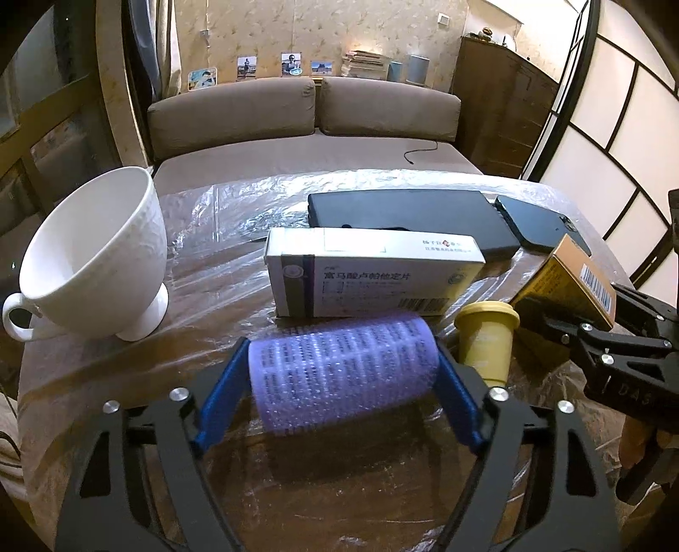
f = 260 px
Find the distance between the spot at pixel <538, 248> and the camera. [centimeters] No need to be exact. 19 cm
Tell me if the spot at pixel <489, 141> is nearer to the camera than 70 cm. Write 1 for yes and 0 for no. 0
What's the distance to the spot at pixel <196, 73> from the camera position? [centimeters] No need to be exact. 102 cm
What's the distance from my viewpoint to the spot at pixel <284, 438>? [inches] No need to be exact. 4 in
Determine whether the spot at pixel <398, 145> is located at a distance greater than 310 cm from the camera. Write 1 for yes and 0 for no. 0
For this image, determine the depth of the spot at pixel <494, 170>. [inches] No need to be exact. 63 in
